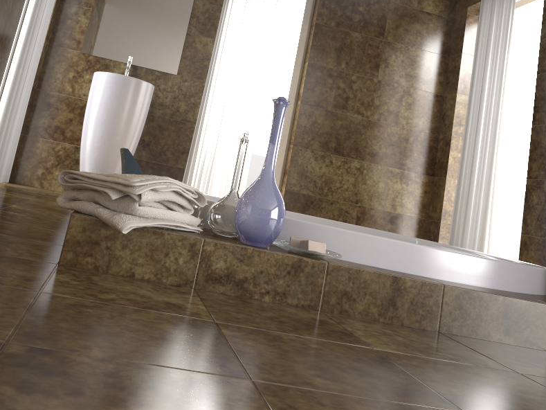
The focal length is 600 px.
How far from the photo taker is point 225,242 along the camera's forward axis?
5.19 ft

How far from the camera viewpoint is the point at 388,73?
511 cm

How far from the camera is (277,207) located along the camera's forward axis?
5.35ft

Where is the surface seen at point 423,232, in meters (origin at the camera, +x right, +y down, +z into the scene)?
(1.25, 0.21, 5.24)

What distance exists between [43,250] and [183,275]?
1.32 ft

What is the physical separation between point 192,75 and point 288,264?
11.0ft

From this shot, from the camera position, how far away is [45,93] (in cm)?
443

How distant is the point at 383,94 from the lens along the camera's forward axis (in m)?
5.11

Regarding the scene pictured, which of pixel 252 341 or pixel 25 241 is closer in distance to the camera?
pixel 252 341

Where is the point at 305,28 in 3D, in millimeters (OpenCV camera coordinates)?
(289, -1506, 5008)

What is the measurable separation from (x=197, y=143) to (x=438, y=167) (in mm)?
2060

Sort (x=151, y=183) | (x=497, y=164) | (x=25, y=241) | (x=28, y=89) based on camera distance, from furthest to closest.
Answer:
(x=497, y=164)
(x=28, y=89)
(x=25, y=241)
(x=151, y=183)

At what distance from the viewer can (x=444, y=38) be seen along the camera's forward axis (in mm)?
5222

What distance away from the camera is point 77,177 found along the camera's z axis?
153 cm

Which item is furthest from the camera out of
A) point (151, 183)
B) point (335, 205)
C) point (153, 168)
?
point (335, 205)

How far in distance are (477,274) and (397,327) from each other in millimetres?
404

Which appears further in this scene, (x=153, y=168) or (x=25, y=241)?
(x=153, y=168)

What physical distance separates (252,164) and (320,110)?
2.61m

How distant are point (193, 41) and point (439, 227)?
2.49 m

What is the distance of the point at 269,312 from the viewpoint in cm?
147

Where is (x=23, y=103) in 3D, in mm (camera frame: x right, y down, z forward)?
(-1637, -645, 3808)

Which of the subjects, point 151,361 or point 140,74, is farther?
point 140,74

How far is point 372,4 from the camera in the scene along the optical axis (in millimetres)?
5042
